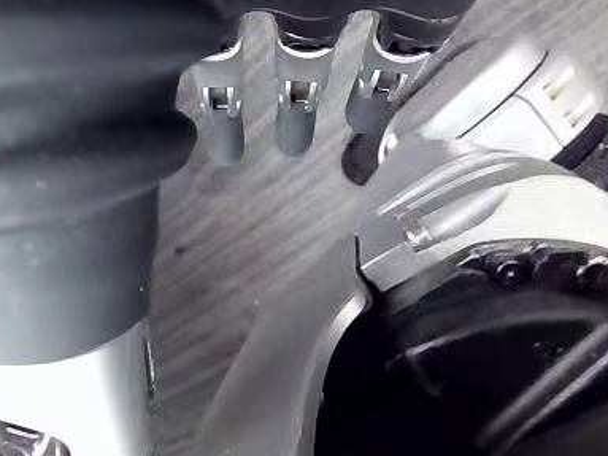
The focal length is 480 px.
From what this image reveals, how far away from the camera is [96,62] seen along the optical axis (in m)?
0.043

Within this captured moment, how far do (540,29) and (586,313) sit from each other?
496 millimetres

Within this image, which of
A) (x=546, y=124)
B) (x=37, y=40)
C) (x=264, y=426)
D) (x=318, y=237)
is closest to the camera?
(x=37, y=40)

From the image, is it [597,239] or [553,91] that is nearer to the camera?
[597,239]

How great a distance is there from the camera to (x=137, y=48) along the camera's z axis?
45 millimetres

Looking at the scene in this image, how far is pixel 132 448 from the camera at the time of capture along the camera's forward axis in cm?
5.9

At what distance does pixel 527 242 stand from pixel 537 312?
29mm

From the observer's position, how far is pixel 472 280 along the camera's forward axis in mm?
140

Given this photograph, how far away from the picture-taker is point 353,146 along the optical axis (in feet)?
2.014

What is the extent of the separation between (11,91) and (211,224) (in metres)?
0.690

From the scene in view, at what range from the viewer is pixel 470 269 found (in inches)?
5.67

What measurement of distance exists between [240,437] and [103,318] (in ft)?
0.219

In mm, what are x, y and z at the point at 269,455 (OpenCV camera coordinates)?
(-7, 46, 93)

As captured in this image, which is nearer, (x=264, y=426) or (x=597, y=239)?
(x=264, y=426)

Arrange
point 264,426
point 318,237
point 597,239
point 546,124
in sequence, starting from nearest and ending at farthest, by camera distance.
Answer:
point 264,426
point 597,239
point 546,124
point 318,237

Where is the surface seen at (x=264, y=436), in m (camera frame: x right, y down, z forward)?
(-0.008, 0.044, 0.098)

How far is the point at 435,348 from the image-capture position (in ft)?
0.417

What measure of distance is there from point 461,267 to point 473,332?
0.081 feet

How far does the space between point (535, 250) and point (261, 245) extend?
576mm

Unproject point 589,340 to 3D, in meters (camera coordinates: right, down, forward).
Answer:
(0.063, 0.026, 0.118)

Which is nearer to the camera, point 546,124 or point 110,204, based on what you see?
point 110,204

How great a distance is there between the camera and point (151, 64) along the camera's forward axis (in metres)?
0.047

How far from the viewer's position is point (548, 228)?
15.4 cm
